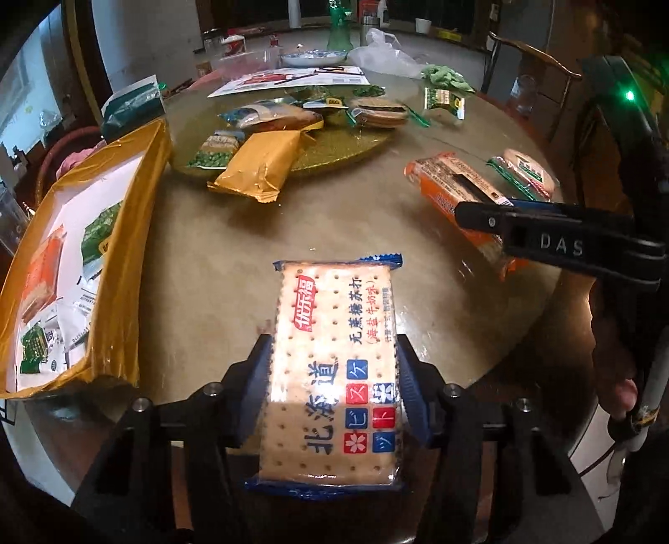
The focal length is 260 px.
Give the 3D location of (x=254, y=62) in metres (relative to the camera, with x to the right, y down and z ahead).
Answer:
(-0.194, -0.531, 0.452)

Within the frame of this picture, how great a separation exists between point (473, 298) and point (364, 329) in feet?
0.365

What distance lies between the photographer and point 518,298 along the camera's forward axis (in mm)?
169

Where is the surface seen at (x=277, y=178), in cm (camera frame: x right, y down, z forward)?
(-4.0, -7.1, 17.5)

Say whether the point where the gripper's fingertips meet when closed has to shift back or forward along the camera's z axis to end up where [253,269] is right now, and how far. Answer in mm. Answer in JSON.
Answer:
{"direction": "forward", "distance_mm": 57}

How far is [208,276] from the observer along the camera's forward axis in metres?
0.185

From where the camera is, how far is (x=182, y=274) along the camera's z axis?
0.610 feet

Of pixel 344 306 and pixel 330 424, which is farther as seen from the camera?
pixel 344 306

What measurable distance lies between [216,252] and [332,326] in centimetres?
13.6

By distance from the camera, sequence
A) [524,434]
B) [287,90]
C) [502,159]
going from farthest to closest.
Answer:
[287,90]
[502,159]
[524,434]

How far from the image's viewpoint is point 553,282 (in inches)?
6.90

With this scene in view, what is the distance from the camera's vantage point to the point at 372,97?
0.922 ft

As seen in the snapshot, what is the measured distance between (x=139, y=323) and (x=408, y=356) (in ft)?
0.637

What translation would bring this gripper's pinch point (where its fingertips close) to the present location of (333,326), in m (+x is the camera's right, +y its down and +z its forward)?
(0.001, -0.014, -0.021)

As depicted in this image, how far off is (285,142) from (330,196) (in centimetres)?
6.9

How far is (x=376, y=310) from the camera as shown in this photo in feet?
0.372

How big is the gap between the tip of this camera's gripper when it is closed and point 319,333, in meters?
0.026

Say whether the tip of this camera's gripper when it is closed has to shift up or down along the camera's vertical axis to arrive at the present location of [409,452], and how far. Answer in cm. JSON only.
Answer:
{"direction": "down", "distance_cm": 6.5}

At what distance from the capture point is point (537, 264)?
0.612 ft

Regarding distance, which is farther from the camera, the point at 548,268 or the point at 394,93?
the point at 394,93

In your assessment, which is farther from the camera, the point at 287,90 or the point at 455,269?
the point at 287,90

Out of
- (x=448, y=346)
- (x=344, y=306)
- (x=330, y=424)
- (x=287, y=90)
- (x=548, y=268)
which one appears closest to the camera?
(x=330, y=424)

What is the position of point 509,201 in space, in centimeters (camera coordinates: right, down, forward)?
(13.8, -5.8, 15.9)

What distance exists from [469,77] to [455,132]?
5.082ft

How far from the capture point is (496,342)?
5.93 inches

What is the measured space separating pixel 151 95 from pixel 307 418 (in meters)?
0.579

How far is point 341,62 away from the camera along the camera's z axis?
50.6cm
